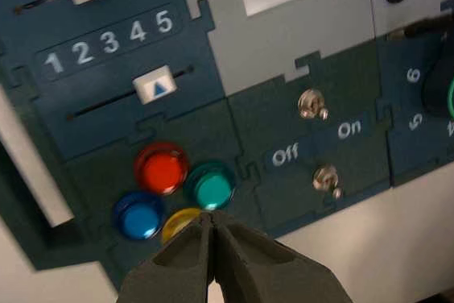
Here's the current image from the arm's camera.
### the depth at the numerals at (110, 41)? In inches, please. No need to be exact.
7in

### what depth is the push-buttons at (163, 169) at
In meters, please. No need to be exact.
0.20m

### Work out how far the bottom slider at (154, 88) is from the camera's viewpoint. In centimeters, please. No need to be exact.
18cm

